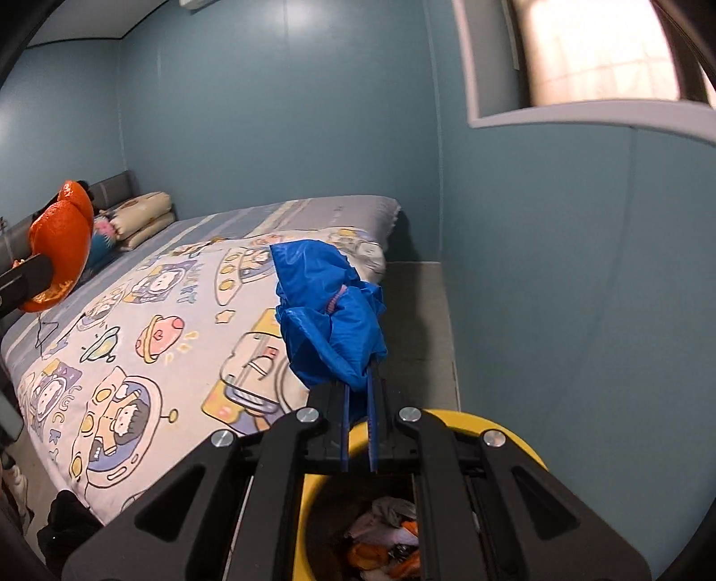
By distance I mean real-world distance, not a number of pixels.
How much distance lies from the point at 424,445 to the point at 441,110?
162.0 centimetres

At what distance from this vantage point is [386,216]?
133.6 centimetres

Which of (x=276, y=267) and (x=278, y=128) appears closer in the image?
(x=276, y=267)

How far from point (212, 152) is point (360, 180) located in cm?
112.0

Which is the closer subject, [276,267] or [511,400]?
[276,267]

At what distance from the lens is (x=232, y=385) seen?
36.2 centimetres

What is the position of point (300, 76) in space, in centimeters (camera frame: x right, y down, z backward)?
(-34.8, -130.6, -127.1)

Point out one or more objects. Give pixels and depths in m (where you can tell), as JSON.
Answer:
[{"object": "cartoon-print blanket", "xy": [157, 340], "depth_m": 0.497}, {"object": "yellow trash bin", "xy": [492, 425]}, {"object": "crumpled blue plastic cover", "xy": [329, 309], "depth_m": 0.118}]

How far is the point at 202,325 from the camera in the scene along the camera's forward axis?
523 mm

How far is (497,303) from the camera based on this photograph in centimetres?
54.9

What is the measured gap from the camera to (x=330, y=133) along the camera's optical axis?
1.457m

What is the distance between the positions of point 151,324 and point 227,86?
1709mm

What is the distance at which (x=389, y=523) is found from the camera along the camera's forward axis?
315 millimetres

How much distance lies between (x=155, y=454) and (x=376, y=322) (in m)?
0.380

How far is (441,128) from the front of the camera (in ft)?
4.307

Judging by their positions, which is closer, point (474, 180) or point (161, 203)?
point (474, 180)

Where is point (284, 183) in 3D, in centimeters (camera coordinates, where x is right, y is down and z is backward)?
(-48.1, -70.4, -166.8)

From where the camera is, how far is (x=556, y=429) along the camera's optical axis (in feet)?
0.781
